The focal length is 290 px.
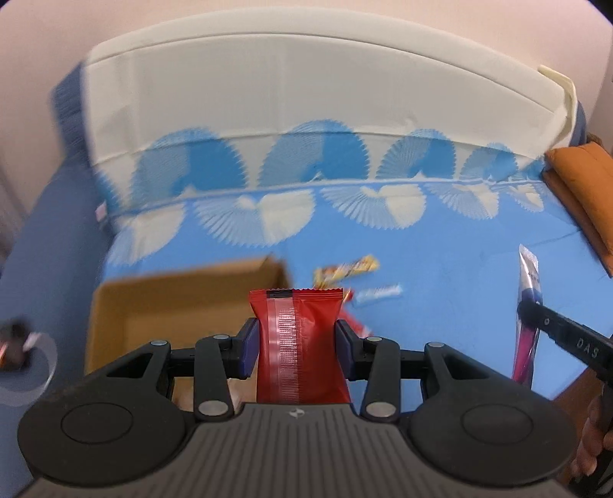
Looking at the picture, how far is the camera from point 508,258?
1.877 feet

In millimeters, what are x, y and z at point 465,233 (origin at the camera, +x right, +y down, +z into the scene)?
(408, -57, 616)

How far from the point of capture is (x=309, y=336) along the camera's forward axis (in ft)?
0.475

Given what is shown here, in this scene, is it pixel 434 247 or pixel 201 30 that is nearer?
pixel 201 30

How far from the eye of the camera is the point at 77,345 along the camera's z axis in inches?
12.79

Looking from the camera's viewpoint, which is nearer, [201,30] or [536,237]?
[201,30]

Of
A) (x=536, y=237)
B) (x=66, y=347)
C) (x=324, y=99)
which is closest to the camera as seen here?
(x=66, y=347)

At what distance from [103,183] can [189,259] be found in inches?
10.25

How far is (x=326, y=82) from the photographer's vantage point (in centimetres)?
51.5

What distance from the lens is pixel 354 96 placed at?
1.792 ft

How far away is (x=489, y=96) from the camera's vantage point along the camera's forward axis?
587 millimetres

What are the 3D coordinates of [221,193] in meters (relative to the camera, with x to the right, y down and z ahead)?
(-0.177, -0.144, 0.624)

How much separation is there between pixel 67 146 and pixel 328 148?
0.589 meters

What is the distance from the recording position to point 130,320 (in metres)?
0.406

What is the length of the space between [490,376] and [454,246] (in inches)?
23.91

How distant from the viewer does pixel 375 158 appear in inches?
25.91

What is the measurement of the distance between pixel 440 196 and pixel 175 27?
75.2 cm

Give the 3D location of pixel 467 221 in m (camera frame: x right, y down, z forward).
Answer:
(0.433, -0.090, 0.642)

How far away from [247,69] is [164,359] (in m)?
0.553

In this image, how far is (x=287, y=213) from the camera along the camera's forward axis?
2.045ft

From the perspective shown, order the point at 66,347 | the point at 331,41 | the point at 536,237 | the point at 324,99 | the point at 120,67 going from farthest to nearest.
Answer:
1. the point at 536,237
2. the point at 324,99
3. the point at 331,41
4. the point at 120,67
5. the point at 66,347

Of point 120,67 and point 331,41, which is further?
point 331,41

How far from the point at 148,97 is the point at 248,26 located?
0.236m
